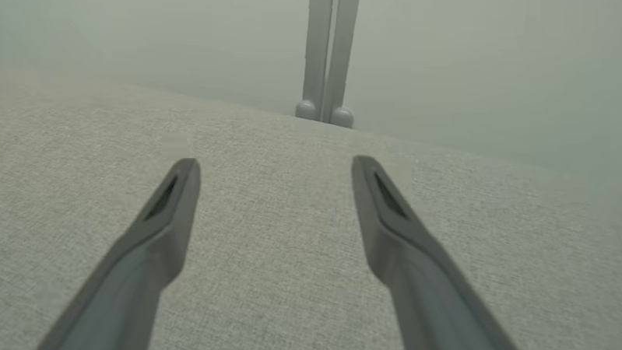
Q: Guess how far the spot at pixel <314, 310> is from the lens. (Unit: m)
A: From where the picture was taken, the spot at pixel <314, 310> is about 0.233 m away.
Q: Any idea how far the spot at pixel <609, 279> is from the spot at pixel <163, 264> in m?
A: The actual distance between the spot at pixel <609, 279> and the spot at pixel <163, 264> is close to 0.310 m.
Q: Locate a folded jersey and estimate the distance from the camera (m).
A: I can't see the folded jersey here.
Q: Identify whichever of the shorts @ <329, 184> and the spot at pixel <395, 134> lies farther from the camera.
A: This photo doesn't show any shorts.
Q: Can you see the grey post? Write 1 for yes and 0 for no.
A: 1
